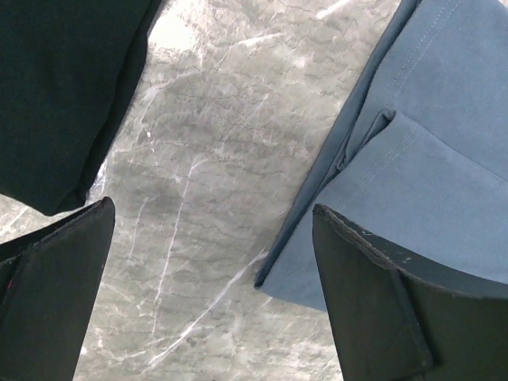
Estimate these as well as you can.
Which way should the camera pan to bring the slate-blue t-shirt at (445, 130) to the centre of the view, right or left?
right
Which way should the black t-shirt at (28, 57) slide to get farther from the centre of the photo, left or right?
left
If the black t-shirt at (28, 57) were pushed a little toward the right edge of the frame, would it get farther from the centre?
no
